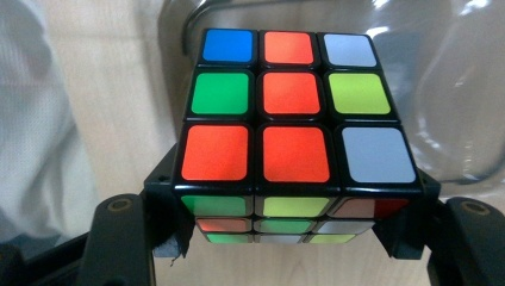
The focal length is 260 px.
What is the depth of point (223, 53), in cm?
8.3
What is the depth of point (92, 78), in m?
0.130
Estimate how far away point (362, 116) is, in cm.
7.2
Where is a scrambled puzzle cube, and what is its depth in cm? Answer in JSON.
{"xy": [294, 112], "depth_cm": 7.2}
